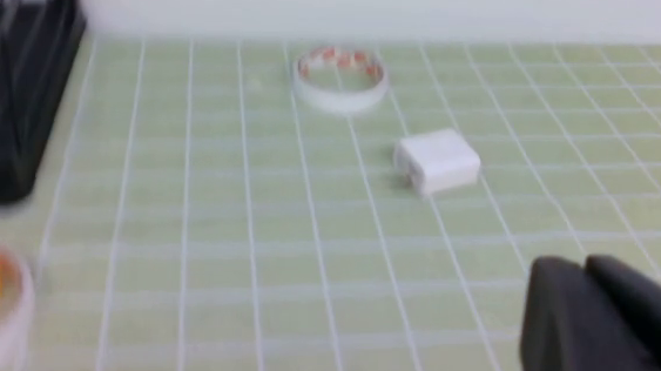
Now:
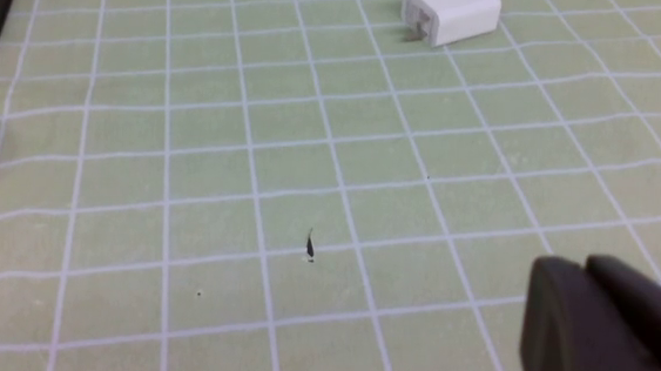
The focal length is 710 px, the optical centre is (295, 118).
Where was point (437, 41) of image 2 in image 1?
[423, 192]
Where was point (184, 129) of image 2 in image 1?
[198, 272]
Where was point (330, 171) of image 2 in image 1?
[324, 322]
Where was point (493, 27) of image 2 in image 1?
[473, 180]
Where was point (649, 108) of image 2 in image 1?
hidden
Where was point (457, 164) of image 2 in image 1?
[435, 319]
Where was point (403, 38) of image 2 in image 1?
[394, 184]
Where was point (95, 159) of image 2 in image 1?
[120, 299]
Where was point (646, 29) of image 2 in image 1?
[610, 188]
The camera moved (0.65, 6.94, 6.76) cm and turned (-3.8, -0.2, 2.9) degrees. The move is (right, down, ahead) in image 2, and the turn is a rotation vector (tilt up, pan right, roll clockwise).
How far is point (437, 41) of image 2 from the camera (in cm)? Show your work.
Match in image 1: (423, 192)
Lens distortion: small
Without the rotation = (423, 192) rotated by (3.8, 0.2, -2.9) degrees = (427, 138)
Parallax in y = 138 - 41 = 97 px
Pixels from centre = 138 - 118 = 20 px
Depth = (focal length * move down - pixels from centre * move ahead) / parallax = (710 * 6.94 - 20 * 6.76) / 97 = (4927.4 - 135.2) / 97 = 4792.2 / 97 = 49.4 cm
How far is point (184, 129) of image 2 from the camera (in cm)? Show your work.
Match in image 1: (198, 272)
Lens distortion: small
Without the rotation = (198, 272) rotated by (3.8, 0.2, -2.9) degrees = (208, 228)
Parallax in y = 228 - 129 = 99 px
Pixels from centre = 228 - 118 = 110 px
Depth = (focal length * move down - pixels from centre * move ahead) / parallax = (710 * 6.94 - 110 * 6.76) / 99 = (4927.4 - 743.6) / 99 = 4183.8 / 99 = 42.3 cm
